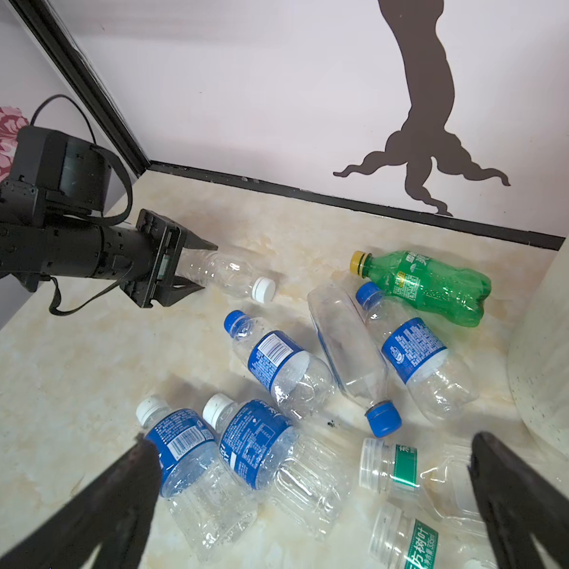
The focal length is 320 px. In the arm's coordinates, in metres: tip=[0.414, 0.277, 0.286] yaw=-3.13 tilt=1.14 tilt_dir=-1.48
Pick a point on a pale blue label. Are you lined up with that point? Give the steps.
Pale blue label: pixel (414, 342)
Going straight down, the gripper lands at: (359, 510)
Offset right in the picture ≈ 0.070 m
Offset up in the picture ≈ 0.125 m
Picture right, in the arm's axes = (cos(yaw), sin(yaw)) = (cos(-3.13), sin(-3.13)) = (-1.000, -0.012)
Picture up, in the arm's axes = (-sin(yaw), cos(yaw)) = (0.012, -1.000)
Move = offset right × picture right + offset up × picture up = 0.070 × (-1.000, -0.012) + 0.125 × (0.012, -1.000) = (-0.069, -0.126) m
Target = tip + move = (0.414, 0.277) + (-0.069, -0.126) = (0.345, 0.151) m
Distance to move = √((-0.069)² + (-0.126)²) = 0.144 m
Lined up (within 0.02 m)? 0.144 ≥ 0.02, so no
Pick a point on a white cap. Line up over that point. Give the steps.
White cap: pixel (265, 287)
Going straight down, the gripper lands at: (359, 510)
Offset right in the picture ≈ -0.103 m
Offset up in the picture ≈ 0.235 m
Picture right, in the arm's axes = (cos(yaw), sin(yaw)) = (cos(-3.13), sin(-3.13)) = (-1.000, -0.012)
Picture up, in the arm's axes = (-sin(yaw), cos(yaw)) = (0.012, -1.000)
Move = offset right × picture right + offset up × picture up = -0.103 × (-1.000, -0.012) + 0.235 × (0.012, -1.000) = (0.106, -0.234) m
Target = tip + move = (0.414, 0.277) + (0.106, -0.234) = (0.520, 0.043) m
Distance to move = √(0.106² + (-0.234)²) = 0.257 m
Lined up before the move (within 0.02 m)? 0.257 ≥ 0.02, so no
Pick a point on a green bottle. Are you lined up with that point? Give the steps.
Green bottle: pixel (442, 289)
Going straight down, the gripper lands at: (359, 510)
Offset right in the picture ≈ 0.113 m
Offset up in the picture ≈ 0.184 m
Picture right, in the arm's axes = (cos(yaw), sin(yaw)) = (cos(-3.13), sin(-3.13)) = (-1.000, -0.012)
Picture up, in the arm's axes = (-sin(yaw), cos(yaw)) = (0.012, -1.000)
Move = offset right × picture right + offset up × picture up = 0.113 × (-1.000, -0.012) + 0.184 × (0.012, -1.000) = (-0.111, -0.185) m
Target = tip + move = (0.414, 0.277) + (-0.111, -0.185) = (0.303, 0.092) m
Distance to move = √((-0.111)² + (-0.185)²) = 0.216 m
Lined up (within 0.02 m)? 0.216 ≥ 0.02, so no
